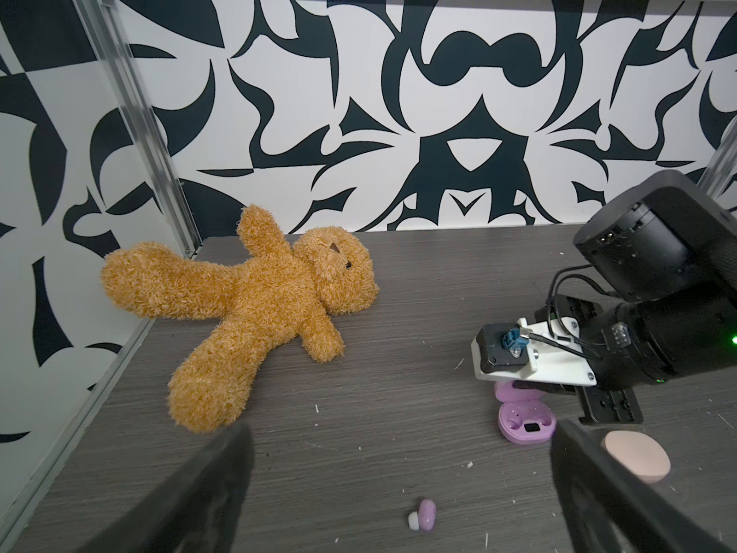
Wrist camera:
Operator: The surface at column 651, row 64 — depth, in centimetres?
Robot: The surface at column 651, row 64 sits about 54.1 centimetres away.
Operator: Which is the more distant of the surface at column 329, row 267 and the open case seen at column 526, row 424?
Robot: Probably the surface at column 329, row 267.
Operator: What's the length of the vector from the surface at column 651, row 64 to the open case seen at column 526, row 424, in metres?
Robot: It comes to 0.702 metres.
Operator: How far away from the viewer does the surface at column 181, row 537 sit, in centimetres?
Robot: The surface at column 181, row 537 sits about 7.8 centimetres away.
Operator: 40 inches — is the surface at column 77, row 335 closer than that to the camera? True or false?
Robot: True.
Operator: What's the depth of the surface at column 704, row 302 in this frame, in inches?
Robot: 6.8 inches.
